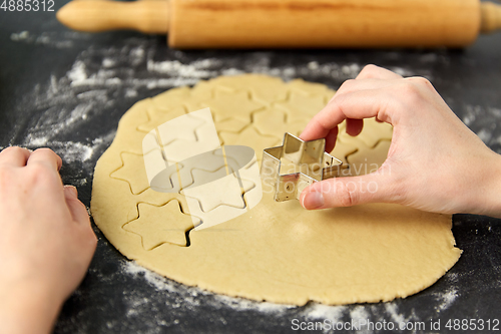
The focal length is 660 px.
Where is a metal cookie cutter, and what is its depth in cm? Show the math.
Pixel: (297, 165)
Edges: (261, 176), (335, 157)
Span in pixels = √((335 - 261)² + (176 - 157)²) = 76 px
Physical span ≈ 5.9 cm
Distance = focal length × physical span / span in pixels = 660 × 5.9 / 76 = 51.2 cm
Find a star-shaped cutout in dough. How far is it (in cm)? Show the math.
Pixel: (160, 225)
Edges: (123, 227), (192, 223)
Span in pixels = √((192 - 123)² + (227 - 223)²) = 69 px
Physical span ≈ 4.9 cm
Distance = focal length × physical span / span in pixels = 660 × 4.9 / 69 = 46.9 cm
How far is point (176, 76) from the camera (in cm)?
64.8
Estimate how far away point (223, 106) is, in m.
0.590
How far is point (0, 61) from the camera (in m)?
0.641
